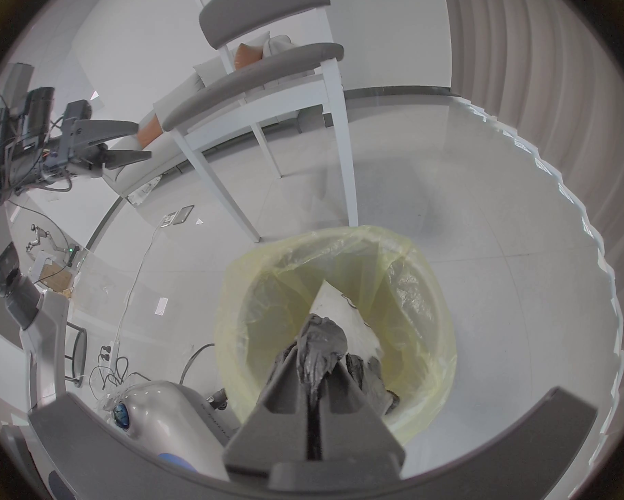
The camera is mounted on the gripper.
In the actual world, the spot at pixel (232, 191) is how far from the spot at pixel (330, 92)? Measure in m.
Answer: Roughly 0.810 m.
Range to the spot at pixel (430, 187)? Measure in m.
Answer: Its depth is about 0.540 m.
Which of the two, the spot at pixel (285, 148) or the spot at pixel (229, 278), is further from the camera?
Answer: The spot at pixel (285, 148) is deeper.
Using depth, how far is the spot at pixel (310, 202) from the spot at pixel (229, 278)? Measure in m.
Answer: 0.492 m or so.
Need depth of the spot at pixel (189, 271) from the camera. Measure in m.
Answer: Maybe 0.628 m.
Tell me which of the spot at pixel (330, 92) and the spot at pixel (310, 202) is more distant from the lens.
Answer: The spot at pixel (310, 202) lies farther out.
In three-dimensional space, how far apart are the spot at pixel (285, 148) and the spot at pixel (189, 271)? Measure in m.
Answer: Close to 0.882 m.
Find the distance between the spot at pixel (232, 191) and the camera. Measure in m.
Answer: 0.887 m from the camera.
